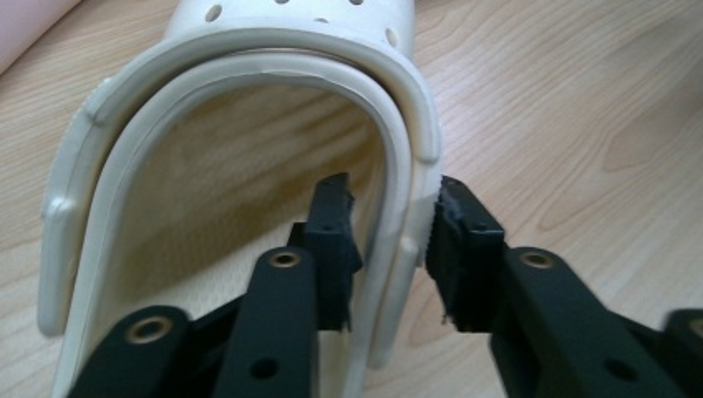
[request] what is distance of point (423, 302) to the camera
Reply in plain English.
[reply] The camera is 6.3 inches from point (423, 302).
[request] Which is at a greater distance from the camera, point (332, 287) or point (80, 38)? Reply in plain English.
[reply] Point (80, 38) is more distant.
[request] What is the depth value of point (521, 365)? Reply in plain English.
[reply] 2.7 inches or so.
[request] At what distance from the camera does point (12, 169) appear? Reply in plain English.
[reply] 6.0 inches.
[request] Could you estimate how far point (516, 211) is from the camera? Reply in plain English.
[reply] It's about 7.2 inches away.
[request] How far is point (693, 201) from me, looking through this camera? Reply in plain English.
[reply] Somewhere near 8.0 inches.
